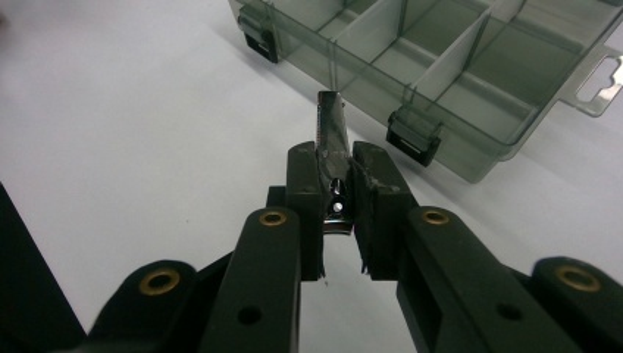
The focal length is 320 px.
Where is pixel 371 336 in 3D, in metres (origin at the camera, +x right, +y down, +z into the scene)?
(0.027, 0.069, 0.139)

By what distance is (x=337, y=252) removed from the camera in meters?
0.157

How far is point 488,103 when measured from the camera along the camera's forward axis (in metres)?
0.184

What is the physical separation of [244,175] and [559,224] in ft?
0.528

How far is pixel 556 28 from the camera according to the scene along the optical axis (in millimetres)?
202

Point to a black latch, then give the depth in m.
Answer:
(410, 136), 0.153 m

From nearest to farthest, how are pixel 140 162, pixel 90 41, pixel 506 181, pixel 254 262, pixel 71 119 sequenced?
pixel 254 262
pixel 506 181
pixel 140 162
pixel 71 119
pixel 90 41

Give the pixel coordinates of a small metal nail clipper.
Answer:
(332, 125)

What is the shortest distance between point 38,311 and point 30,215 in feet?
0.193

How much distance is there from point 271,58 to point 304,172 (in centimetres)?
14.0

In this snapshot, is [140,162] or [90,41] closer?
[140,162]

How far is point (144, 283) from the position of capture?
59mm

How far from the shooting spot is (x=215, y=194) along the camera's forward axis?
7.00 inches

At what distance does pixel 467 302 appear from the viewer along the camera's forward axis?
0.170ft

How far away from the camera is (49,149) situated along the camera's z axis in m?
0.207

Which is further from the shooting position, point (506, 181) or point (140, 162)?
point (140, 162)

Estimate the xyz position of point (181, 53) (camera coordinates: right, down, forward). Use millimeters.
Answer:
(-94, -90, 231)

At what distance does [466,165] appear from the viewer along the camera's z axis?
0.154 m

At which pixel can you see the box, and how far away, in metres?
(441,81), 0.173 metres

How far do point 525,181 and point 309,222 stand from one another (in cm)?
13.8
